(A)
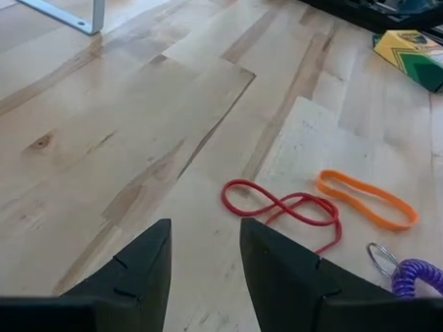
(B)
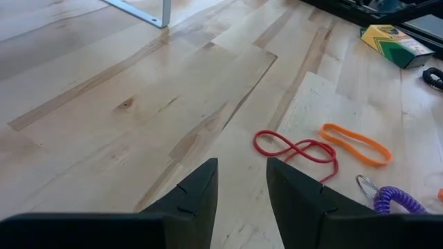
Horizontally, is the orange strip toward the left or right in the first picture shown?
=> right
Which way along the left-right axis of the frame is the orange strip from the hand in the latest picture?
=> right
